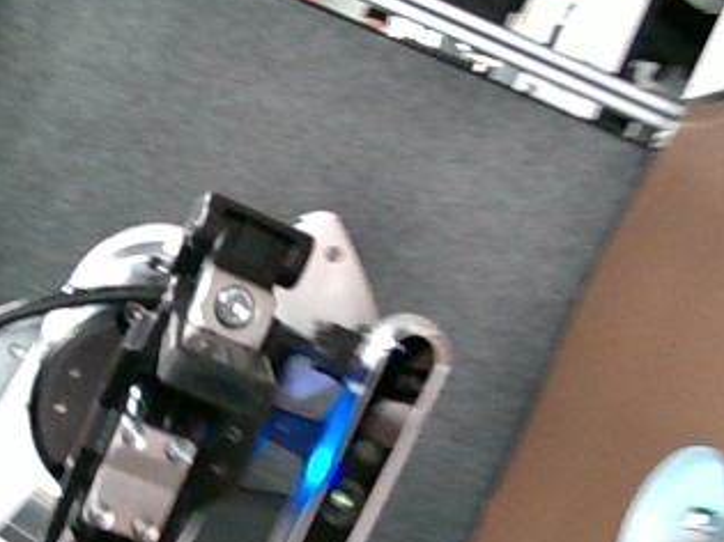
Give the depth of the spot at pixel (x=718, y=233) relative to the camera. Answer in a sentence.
That's 1.10 metres.
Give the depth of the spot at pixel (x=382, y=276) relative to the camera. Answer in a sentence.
That's 1.51 metres.
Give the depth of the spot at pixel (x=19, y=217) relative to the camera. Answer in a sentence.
That's 1.53 metres.
